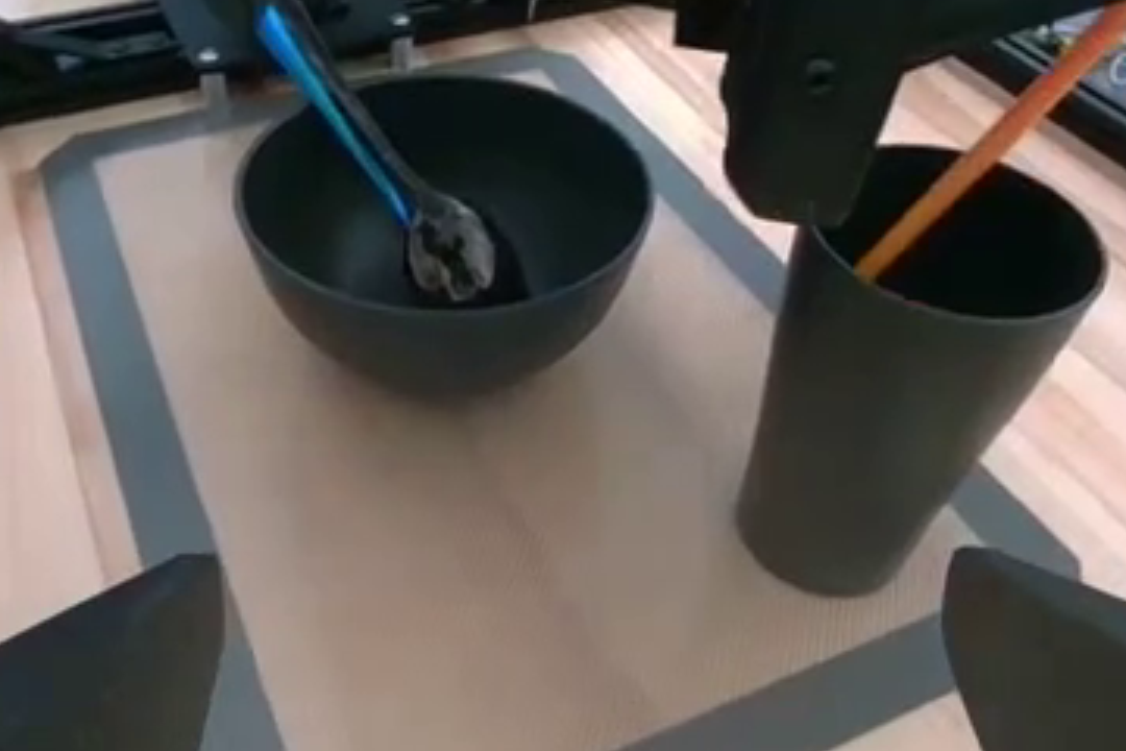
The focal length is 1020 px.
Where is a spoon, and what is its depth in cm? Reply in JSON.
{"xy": [348, 139], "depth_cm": 39.4}
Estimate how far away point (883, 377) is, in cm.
26.0
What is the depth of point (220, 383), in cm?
39.6
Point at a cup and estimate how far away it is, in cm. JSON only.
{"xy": [902, 364], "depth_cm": 25.4}
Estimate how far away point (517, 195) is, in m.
0.43
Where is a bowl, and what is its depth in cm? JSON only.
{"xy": [455, 342], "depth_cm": 32.5}
